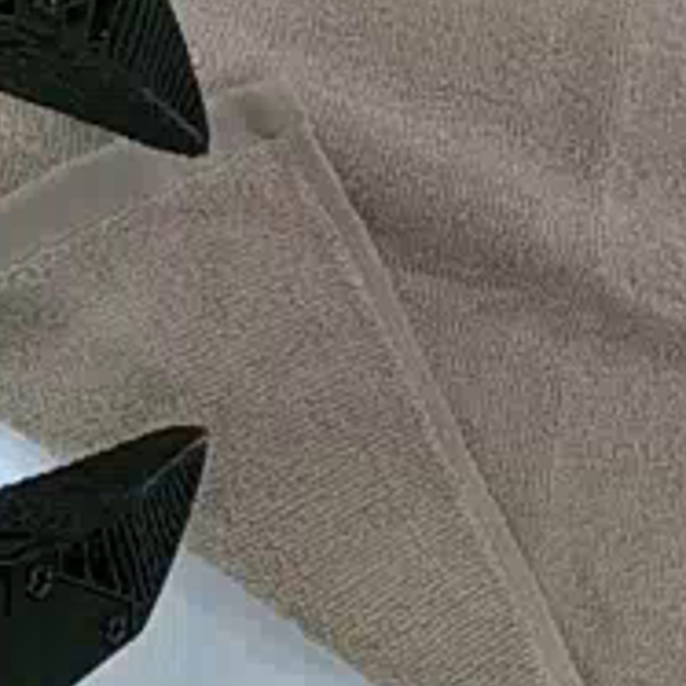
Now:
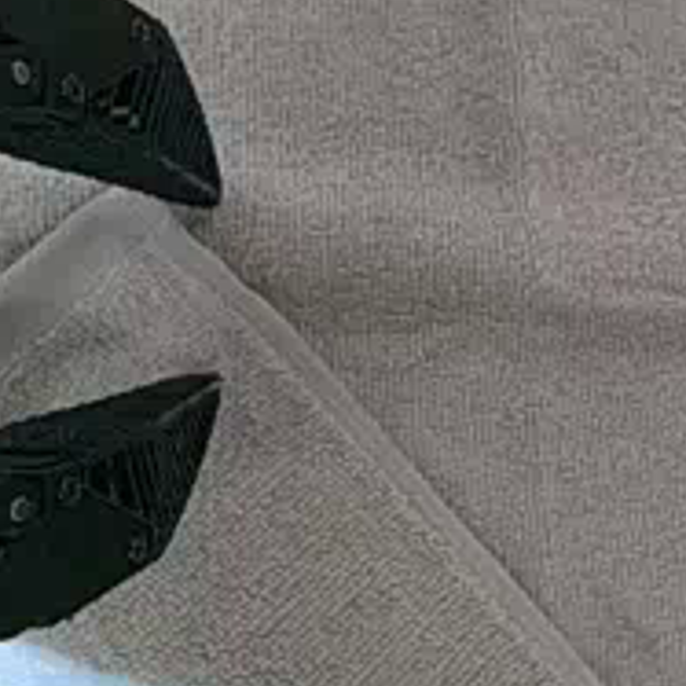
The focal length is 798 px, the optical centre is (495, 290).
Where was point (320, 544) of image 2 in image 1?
[345, 453]
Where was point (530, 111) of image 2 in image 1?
[619, 121]
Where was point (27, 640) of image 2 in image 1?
hidden
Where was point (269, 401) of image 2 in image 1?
[339, 309]
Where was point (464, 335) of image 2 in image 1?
[515, 302]
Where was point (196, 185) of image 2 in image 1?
moved
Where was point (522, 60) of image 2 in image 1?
[623, 75]
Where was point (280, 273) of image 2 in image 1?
[370, 204]
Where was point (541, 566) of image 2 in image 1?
[532, 523]
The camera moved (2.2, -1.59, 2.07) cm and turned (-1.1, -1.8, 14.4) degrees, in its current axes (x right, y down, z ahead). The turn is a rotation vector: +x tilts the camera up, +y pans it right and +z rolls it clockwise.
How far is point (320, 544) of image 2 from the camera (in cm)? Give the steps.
In image 1: (345, 453)
Lens distortion: small
With the camera's turn undone = (345, 453) rotated by (1.1, 1.8, -14.4) degrees = (414, 465)
Shift in x = 414 - 320 = 94 px
Pixels from centre = 414 - 495 = -81 px
Depth = (focal length * move right - pixels from centre * move ahead) / shift = (798 * 2.2 - (-81) * 2.07) / 94 = (1755.6 - (-167.67)) / 94 = 1923.27 / 94 = 20.5 cm
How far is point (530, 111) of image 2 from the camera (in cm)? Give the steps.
In image 1: (619, 121)
Lens distortion: small
With the camera's turn undone = (619, 121) rotated by (1.1, 1.8, -14.4) degrees = (597, 75)
Shift in x = 597 - 530 = 67 px
Pixels from centre = 597 - 495 = 102 px
Depth = (focal length * move right - pixels from centre * move ahead) / shift = (798 * 2.2 - 102 * 2.07) / 67 = (1755.6 - 211.14) / 67 = 1544.46 / 67 = 23.1 cm
